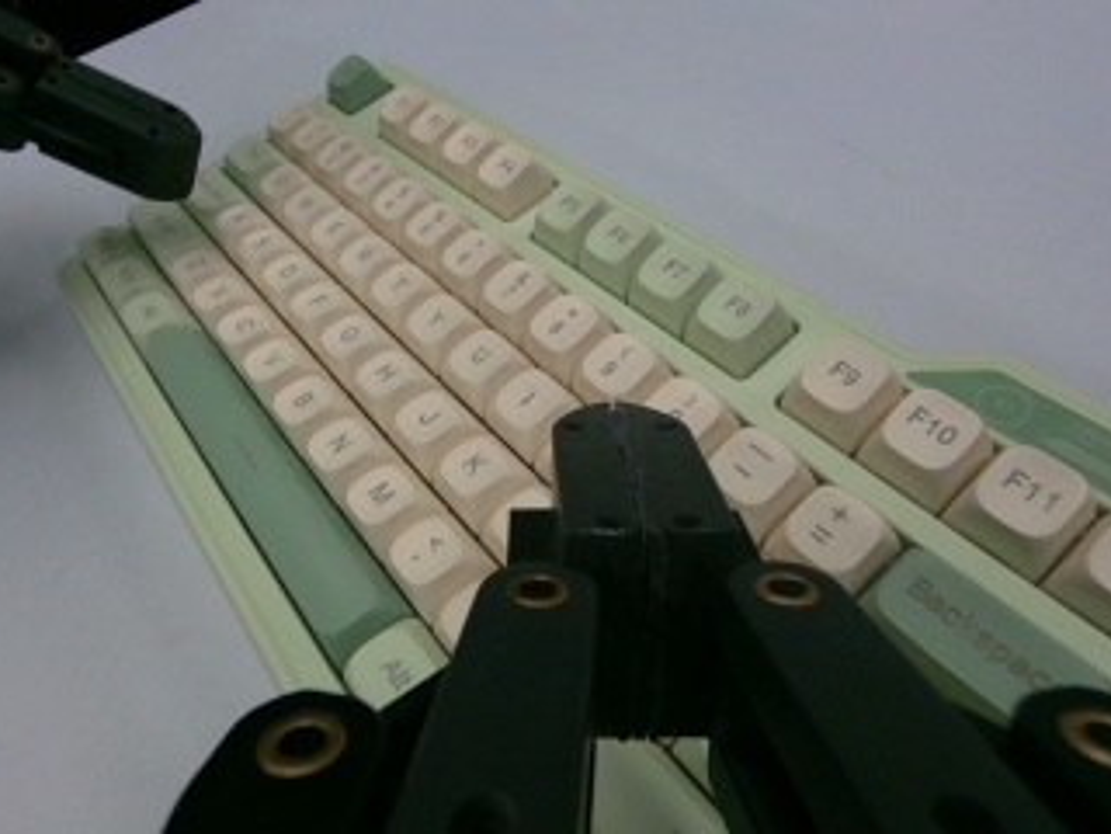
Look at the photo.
In standard image coordinates, is the x value of the green space bar less than half the image width? yes
To reach the green space bar from the image centre, should the gripper move away from or towards the image's left edge? towards
